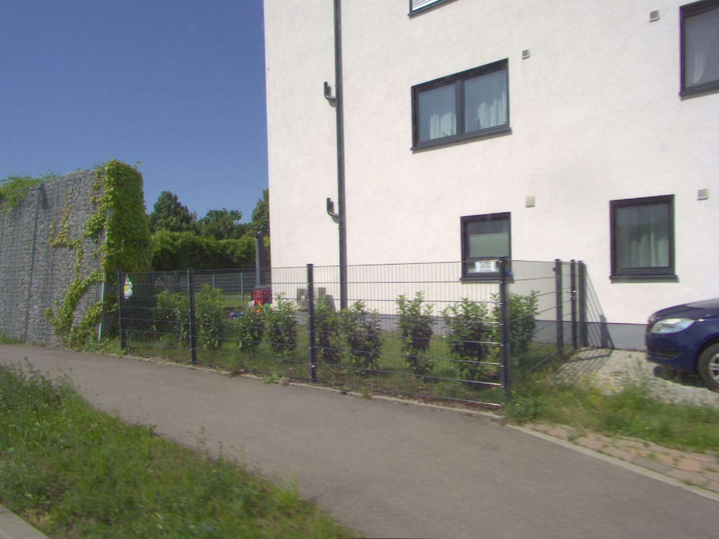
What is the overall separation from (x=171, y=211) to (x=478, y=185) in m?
56.3

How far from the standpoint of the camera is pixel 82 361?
7.58 m

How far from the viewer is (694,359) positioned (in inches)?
187

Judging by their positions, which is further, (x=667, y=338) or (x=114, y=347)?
(x=114, y=347)

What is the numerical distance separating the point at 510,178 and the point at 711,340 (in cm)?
462

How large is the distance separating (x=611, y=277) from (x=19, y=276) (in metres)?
13.4

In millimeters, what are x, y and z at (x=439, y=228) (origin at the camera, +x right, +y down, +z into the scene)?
(1731, -851, 9388)

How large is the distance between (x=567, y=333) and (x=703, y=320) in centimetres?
201

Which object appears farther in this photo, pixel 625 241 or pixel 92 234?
pixel 92 234

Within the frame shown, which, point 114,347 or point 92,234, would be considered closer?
point 114,347

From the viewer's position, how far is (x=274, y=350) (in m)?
6.68

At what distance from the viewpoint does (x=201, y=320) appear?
784cm

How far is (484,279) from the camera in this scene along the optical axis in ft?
28.9

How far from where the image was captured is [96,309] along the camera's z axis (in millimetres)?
9214

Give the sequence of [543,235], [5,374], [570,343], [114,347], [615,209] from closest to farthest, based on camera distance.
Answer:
[5,374]
[570,343]
[615,209]
[543,235]
[114,347]

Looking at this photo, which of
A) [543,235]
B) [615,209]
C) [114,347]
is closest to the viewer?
[615,209]

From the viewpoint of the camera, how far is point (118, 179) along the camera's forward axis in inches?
369

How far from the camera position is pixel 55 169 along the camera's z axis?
12.5m

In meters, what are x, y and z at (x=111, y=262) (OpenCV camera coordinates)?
(-5.07, -0.13, 9.34)

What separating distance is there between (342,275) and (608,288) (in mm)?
5806

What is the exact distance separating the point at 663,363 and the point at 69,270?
11.2m

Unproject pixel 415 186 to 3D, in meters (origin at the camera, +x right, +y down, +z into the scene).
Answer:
(1.25, -1.76, 9.72)

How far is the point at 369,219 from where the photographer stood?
10.5m
